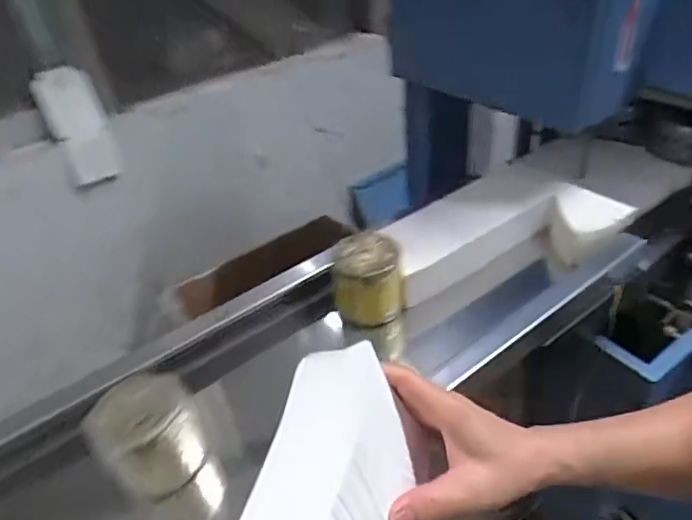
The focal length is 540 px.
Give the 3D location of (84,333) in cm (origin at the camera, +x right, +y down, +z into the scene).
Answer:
(-72.1, 20.4, 148.3)

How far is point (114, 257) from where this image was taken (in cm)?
143.2

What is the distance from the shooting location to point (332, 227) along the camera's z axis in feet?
3.533

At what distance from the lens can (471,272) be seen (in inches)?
30.75

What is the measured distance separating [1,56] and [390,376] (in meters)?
1.228

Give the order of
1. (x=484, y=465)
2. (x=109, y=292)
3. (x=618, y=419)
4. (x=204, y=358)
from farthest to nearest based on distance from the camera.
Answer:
1. (x=109, y=292)
2. (x=204, y=358)
3. (x=618, y=419)
4. (x=484, y=465)

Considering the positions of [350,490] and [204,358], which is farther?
[204,358]

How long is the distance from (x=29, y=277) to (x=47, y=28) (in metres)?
0.608

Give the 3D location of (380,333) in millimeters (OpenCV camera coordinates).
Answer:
(48, 102, 747)

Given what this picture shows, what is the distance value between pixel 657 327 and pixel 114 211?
1.280m

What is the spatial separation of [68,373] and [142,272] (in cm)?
34.9

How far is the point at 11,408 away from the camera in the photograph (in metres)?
1.456

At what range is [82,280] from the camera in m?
1.411

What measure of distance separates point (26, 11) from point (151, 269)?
2.202ft

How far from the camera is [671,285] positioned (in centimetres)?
83.8

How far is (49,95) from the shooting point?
1.254m

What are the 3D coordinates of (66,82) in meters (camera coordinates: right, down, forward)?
(-0.657, -0.417, 1.263)

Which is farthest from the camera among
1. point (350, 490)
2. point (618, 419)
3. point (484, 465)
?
point (618, 419)

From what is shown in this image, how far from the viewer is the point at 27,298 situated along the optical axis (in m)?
1.394

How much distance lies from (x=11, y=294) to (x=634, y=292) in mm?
1414

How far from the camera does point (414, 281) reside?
729mm

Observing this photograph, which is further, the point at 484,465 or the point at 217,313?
the point at 217,313

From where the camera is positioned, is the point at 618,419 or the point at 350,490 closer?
the point at 350,490
